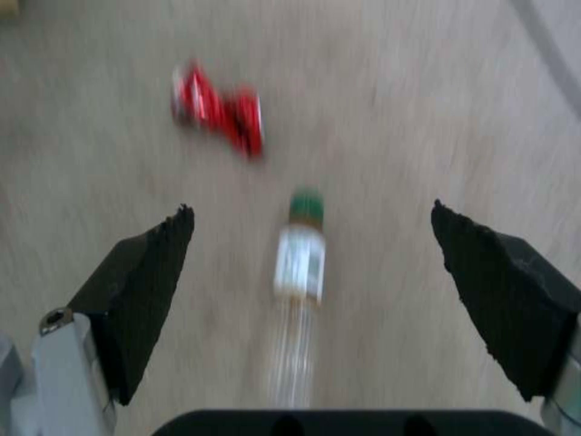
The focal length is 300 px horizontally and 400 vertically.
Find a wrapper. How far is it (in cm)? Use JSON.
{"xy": [219, 110], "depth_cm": 34.3}
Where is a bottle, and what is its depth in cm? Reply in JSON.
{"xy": [299, 266], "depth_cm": 28.4}
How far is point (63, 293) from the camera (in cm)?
30.0
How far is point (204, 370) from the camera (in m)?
0.298
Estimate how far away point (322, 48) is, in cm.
41.5
